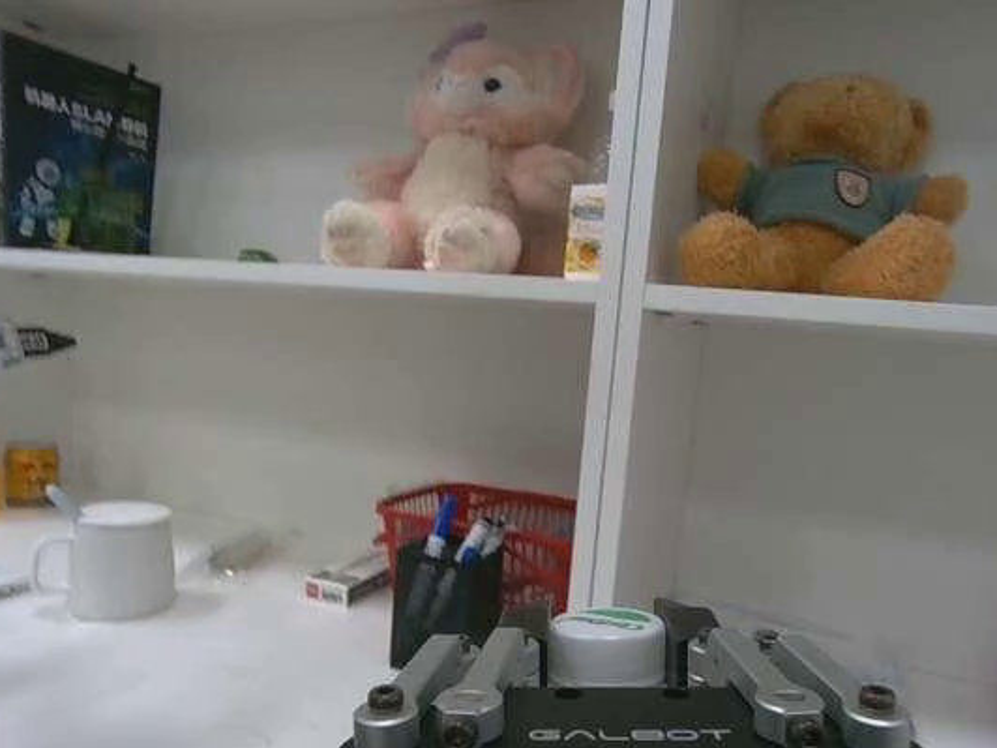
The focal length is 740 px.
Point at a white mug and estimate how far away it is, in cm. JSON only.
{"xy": [120, 542], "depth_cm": 68.0}
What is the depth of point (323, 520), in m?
1.00
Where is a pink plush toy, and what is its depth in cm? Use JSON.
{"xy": [508, 177], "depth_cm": 72.8}
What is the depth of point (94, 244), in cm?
93.6
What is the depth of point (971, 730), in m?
0.63
